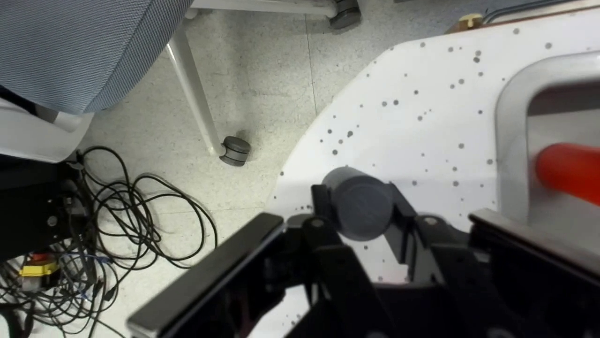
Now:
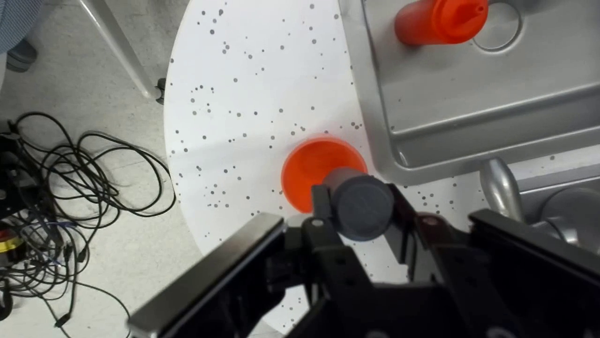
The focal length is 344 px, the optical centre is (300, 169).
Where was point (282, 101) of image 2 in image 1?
hidden
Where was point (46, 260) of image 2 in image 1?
[75, 291]
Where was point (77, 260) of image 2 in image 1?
[104, 297]
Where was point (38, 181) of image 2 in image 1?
[88, 212]
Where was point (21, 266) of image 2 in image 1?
[50, 293]
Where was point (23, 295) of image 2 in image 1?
[44, 322]
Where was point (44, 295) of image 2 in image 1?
[63, 327]
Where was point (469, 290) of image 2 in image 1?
on the gripper
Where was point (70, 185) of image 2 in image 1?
[116, 221]
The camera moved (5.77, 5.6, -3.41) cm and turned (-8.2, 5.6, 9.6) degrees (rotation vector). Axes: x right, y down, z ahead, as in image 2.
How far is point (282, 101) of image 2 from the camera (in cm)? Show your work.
Match in image 1: hidden, so can't triangulate
Estimated depth ~ 24.7 cm
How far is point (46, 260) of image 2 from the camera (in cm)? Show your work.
Match in image 1: (75, 291)
Lens distortion: small
Without the rotation = (75, 291) rotated by (8.2, -5.6, -9.6) degrees = (57, 283)
Parallax in y = 283 - 260 = 23 px
Pixels from centre = 283 - 169 = 114 px
Depth = (focal length * move down - pixels from centre * move ahead) / parallax = (344 * 5.6 - 114 * (-3.41)) / 23 = (1926.4 - (-388.74)) / 23 = 2315.14 / 23 = 100.7 cm
